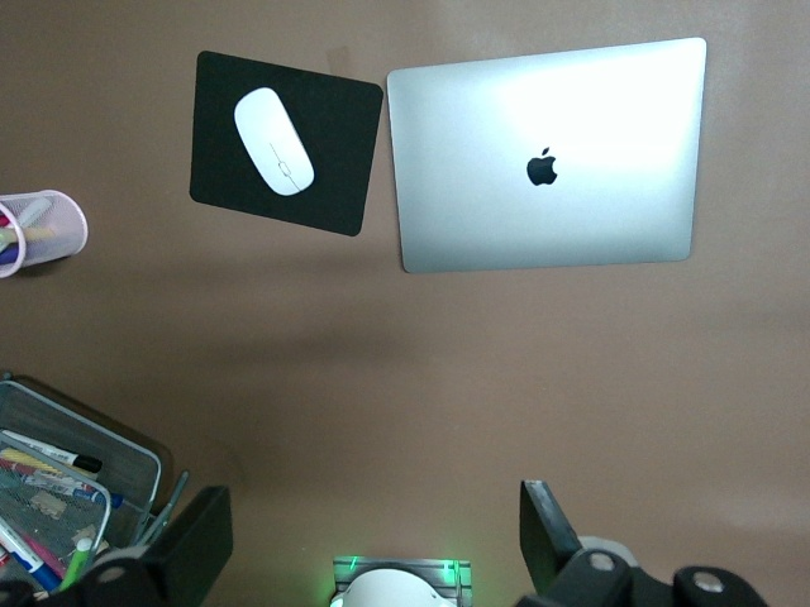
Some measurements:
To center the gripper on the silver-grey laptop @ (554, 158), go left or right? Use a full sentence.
From the hand's current position, the silver-grey laptop @ (554, 158) is to the right.
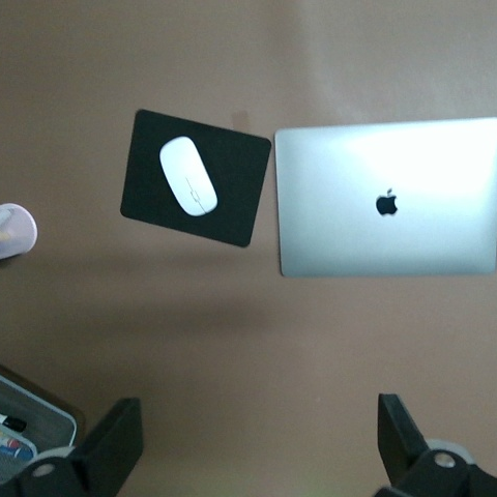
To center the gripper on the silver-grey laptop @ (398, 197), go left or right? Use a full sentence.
From the hand's current position, the silver-grey laptop @ (398, 197) is to the right.
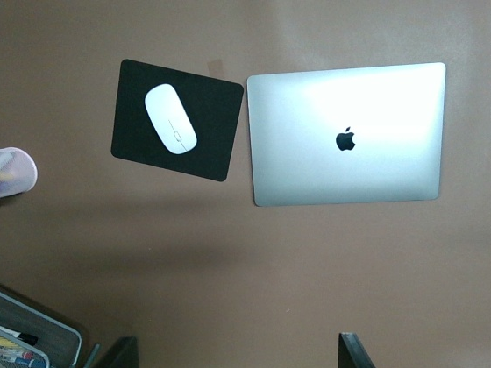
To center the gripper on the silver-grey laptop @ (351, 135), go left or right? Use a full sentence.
From the hand's current position, the silver-grey laptop @ (351, 135) is to the right.
